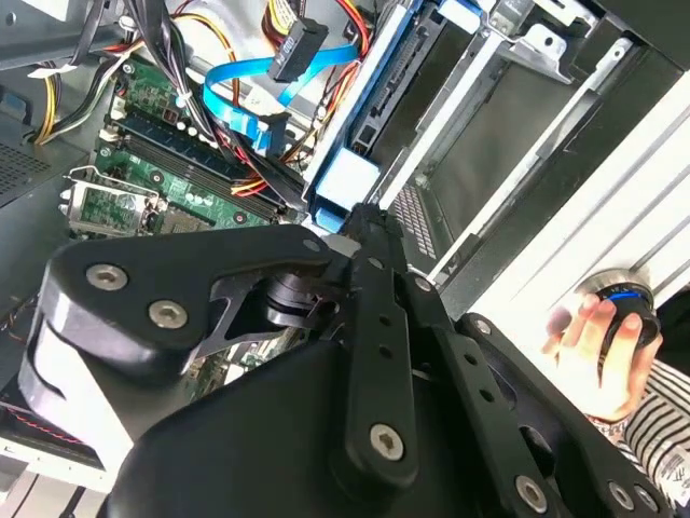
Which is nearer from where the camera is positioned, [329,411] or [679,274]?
[329,411]

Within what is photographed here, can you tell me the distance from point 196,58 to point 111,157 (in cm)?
10.7

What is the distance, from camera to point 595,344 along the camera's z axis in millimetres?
382

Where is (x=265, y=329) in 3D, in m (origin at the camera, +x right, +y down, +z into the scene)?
(-0.020, 0.018, 0.109)

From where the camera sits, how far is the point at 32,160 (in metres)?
0.32

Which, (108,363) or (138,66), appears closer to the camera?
(108,363)

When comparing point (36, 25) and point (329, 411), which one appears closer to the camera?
point (329, 411)

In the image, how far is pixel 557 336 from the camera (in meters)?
0.43

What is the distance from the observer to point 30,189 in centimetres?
29.1

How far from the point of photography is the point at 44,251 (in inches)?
14.21

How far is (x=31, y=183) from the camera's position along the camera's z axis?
295 mm

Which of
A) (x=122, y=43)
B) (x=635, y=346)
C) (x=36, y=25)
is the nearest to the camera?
(x=36, y=25)

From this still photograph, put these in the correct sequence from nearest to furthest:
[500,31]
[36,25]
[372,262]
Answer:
[372,262] < [500,31] < [36,25]

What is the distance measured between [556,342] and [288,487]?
43.1 cm

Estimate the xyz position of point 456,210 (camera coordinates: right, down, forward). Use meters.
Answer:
(0.075, -0.030, 0.283)

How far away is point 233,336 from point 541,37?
16.3 cm

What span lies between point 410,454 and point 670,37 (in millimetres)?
178

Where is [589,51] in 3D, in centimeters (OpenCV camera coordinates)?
(9.4, -7.8, 16.1)

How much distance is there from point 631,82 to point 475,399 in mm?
151

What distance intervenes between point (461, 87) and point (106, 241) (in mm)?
158

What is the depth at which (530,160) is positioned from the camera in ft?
0.61

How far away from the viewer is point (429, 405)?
85 millimetres

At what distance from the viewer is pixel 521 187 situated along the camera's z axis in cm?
18.9
